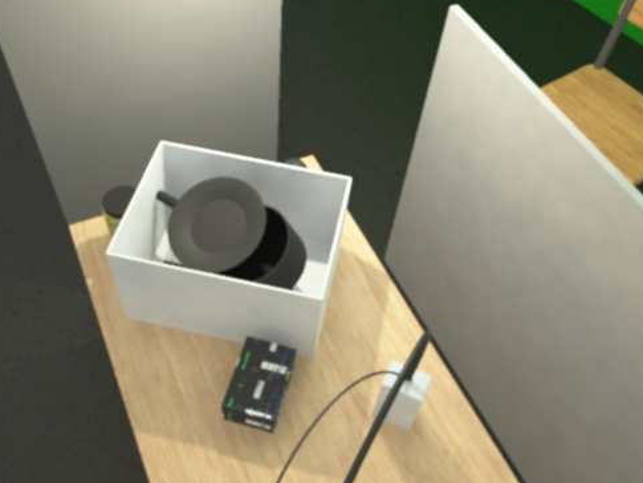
The plate located at (216, 224) from the box located at (259, 384), distance, in m? 0.32
Is point (362, 212) or point (320, 227) the nearer one? point (320, 227)
Guess how far the box located at (259, 384) is from the lens. Use m. 1.20
Give me the range from the camera to point (251, 147). Use m. 1.91
At what distance from the camera does the plate located at (216, 224) appear, in m? 1.29
how far is point (314, 346) from point (251, 147) in real life
Use m. 0.82
How far into the scene is point (424, 203), counting from the camera, in m? 1.88
How far from the camera would you say point (569, 102) is, in m? 2.12
